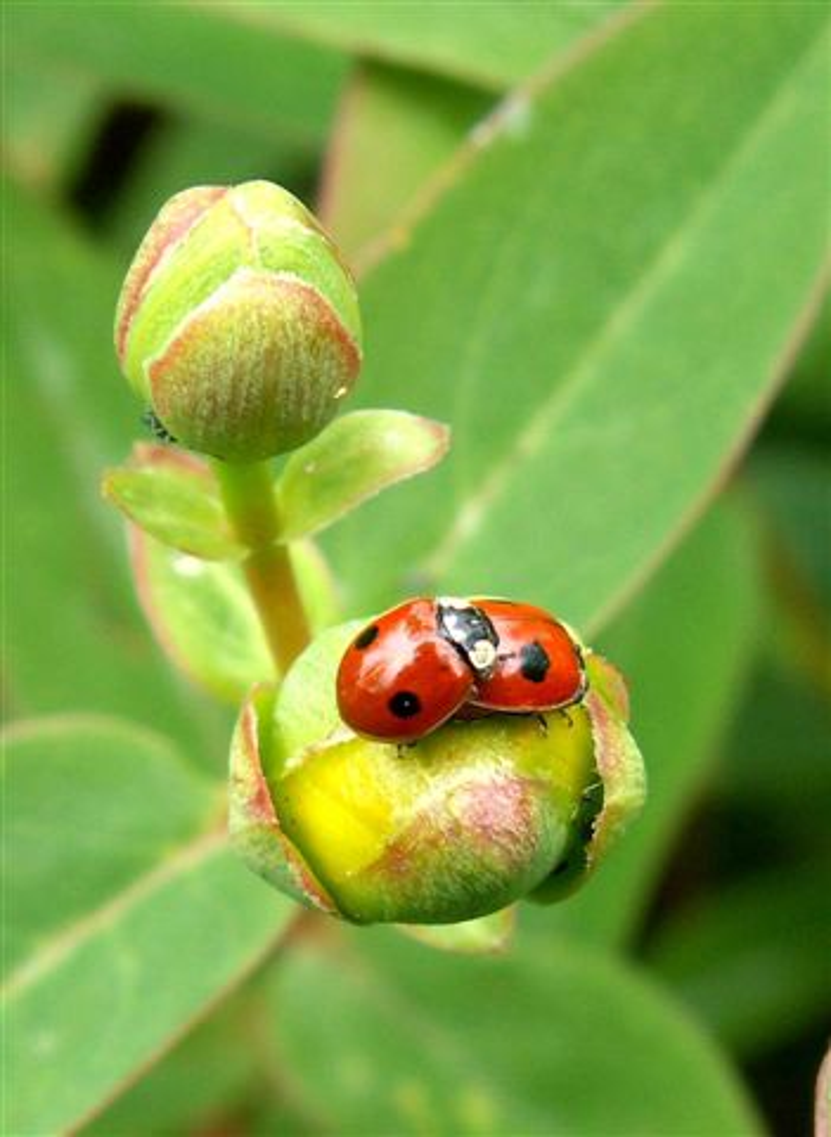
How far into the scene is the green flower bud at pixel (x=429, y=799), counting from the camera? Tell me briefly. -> That's 89 millimeters.
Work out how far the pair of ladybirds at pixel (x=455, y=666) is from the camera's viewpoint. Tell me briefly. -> It's about 91 millimeters away.
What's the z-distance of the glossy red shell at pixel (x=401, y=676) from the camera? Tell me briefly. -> Around 91 millimeters.
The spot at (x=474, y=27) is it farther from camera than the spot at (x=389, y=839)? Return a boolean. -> True
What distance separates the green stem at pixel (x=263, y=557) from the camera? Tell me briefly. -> 105 millimeters.
